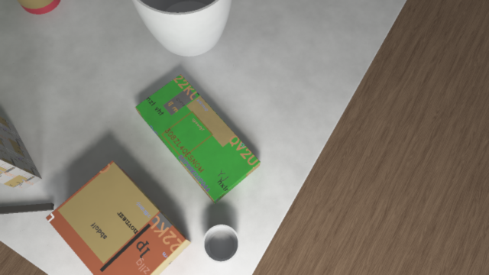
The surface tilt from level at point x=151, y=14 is 89 deg.
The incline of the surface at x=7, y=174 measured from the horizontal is 90 deg.
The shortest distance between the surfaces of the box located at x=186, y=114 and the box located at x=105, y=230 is 61 millimetres.
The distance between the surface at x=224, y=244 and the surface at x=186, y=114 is 198 millimetres.
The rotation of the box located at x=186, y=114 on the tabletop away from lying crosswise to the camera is 49 deg.
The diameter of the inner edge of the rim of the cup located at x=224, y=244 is 43 millimetres.
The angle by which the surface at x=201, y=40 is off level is 80 deg.
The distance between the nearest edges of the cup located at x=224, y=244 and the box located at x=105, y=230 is 19 millimetres.
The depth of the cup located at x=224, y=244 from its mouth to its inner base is 47 millimetres.
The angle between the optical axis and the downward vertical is 19 deg.
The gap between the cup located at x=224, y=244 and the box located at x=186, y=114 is 37 millimetres.
